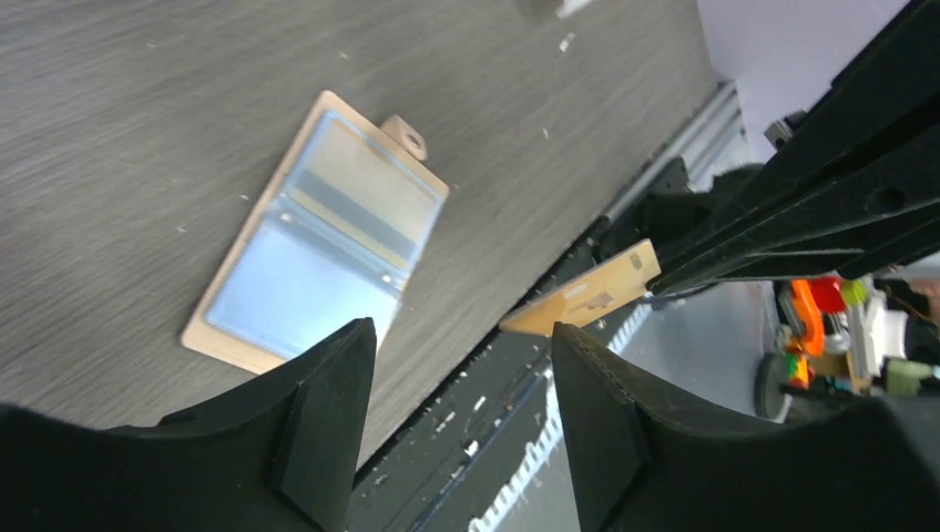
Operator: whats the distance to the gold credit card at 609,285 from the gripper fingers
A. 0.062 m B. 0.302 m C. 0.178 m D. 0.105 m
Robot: A. 0.062 m
